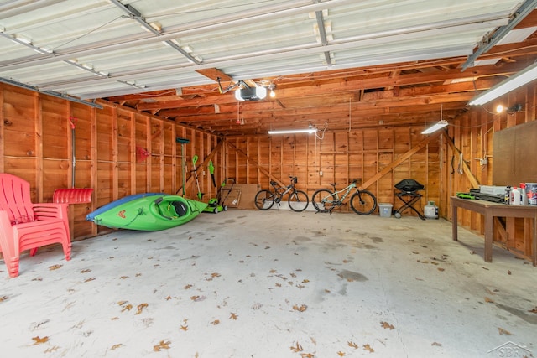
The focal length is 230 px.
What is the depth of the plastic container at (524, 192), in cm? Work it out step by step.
Endpoints: (522, 182), (524, 205)
Physical size: about 30.4 cm
Apparent size = sqrt((524 - 522)^2 + (205 - 182)^2) = 23 px
Depth = focal length * physical size / apparent size = 230 * 30.4 / 23 = 304.0 cm
